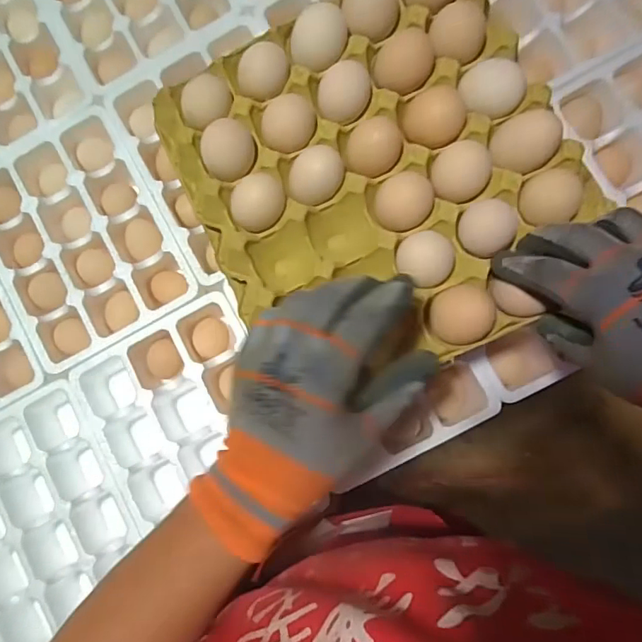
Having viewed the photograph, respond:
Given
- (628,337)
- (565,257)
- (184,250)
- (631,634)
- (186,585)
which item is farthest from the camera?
(184,250)

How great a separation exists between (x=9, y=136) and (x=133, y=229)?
186 mm

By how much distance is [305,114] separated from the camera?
38.9cm

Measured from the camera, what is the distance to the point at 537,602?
24.9 centimetres

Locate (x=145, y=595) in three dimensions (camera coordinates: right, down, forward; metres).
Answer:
(-0.098, 0.153, 0.251)

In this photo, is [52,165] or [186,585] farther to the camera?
[52,165]

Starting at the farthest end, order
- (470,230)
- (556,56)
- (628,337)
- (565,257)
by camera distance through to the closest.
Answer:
(556,56), (470,230), (565,257), (628,337)

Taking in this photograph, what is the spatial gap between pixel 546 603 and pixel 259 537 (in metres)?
0.144

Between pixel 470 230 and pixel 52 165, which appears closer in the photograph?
pixel 470 230

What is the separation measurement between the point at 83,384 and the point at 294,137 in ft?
1.031

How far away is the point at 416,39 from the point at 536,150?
0.123 meters

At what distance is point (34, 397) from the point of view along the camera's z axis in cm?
47.3

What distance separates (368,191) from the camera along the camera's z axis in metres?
0.390

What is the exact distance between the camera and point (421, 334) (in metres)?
0.383

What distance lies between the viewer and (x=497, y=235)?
14.86 inches

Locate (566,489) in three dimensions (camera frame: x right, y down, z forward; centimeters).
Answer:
(62.5, 44.6, 134.3)

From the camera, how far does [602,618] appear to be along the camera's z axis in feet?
0.762

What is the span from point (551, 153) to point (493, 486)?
1.182 m

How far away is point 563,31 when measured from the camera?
21.97 inches

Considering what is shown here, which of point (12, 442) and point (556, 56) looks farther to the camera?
point (556, 56)

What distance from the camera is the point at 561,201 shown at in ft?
1.257

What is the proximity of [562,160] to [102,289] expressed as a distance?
43.0cm

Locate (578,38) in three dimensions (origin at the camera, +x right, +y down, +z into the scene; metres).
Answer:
(0.262, -0.293, 0.573)
